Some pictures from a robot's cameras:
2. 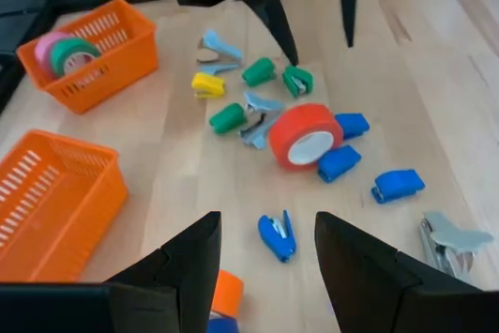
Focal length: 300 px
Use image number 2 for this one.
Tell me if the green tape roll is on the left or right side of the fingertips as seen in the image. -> left
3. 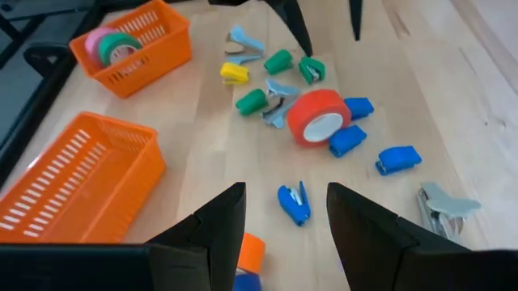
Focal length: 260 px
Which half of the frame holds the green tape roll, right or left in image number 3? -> left
